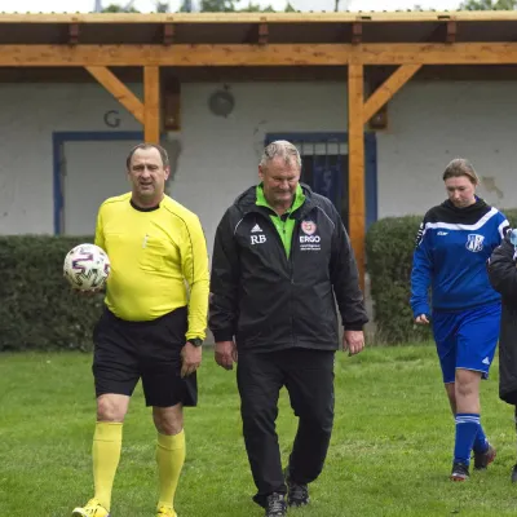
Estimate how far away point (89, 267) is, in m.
13.14
